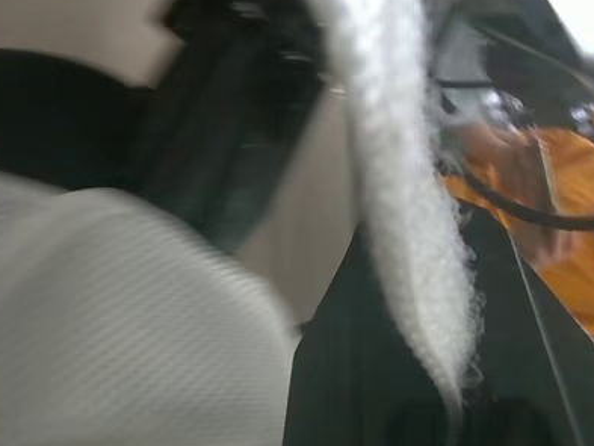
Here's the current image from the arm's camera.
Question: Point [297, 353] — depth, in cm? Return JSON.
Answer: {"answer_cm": 6.4}

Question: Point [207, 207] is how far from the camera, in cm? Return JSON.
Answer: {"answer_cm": 11.9}

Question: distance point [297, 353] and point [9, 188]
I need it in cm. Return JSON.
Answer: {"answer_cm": 5.2}

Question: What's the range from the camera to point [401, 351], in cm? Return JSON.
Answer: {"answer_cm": 6.1}

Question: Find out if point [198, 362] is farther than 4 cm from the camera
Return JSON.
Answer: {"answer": true}

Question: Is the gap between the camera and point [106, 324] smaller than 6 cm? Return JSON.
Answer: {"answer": false}

